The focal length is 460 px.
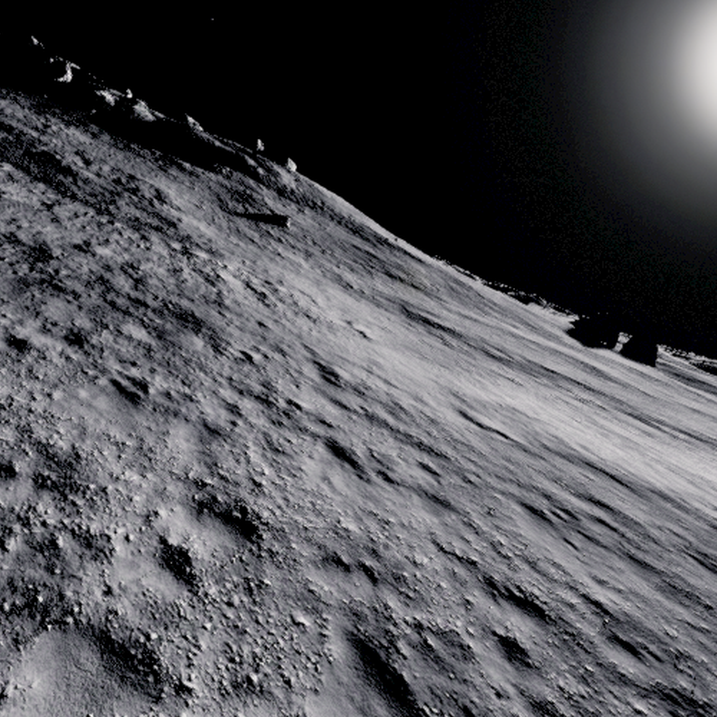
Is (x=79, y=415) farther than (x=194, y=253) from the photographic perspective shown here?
No

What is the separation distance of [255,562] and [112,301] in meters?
9.43

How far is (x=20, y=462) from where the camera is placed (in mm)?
5245

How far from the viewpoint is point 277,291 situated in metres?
21.7

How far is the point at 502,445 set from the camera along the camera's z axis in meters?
13.0

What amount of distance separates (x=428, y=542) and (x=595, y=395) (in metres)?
26.1

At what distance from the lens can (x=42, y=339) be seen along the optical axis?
8.44 meters

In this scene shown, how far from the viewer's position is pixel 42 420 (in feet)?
20.1

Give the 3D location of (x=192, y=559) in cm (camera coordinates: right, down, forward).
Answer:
(-183, 220, 500)

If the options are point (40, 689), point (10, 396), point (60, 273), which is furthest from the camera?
point (60, 273)

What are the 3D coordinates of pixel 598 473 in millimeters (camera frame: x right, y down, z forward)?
(6754, 3240, 13806)

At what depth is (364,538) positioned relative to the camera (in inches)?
259

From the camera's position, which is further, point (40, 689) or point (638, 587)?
point (638, 587)

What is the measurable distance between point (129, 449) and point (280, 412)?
3554 millimetres

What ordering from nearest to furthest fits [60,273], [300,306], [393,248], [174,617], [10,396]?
[174,617] < [10,396] < [60,273] < [300,306] < [393,248]

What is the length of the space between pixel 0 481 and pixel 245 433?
3748 millimetres

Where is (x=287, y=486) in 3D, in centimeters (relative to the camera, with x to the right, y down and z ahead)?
(-110, 194, 702)

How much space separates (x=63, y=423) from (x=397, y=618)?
5.13m

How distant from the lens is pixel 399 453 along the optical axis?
9.80 metres

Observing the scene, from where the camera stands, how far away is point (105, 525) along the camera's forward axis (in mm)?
4915

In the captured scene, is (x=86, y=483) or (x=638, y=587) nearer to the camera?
(x=86, y=483)

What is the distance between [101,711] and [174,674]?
1.96 feet

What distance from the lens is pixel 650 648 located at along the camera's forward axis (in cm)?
692
